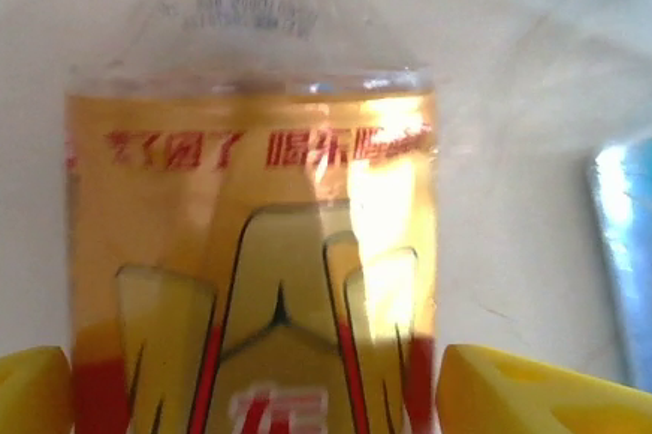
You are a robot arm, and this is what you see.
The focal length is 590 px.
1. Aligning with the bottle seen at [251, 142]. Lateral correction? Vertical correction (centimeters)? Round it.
Roughly 0 centimeters to the left and 4 centimeters up.
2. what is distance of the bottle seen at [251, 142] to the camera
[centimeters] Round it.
Somewhere near 7 centimeters.
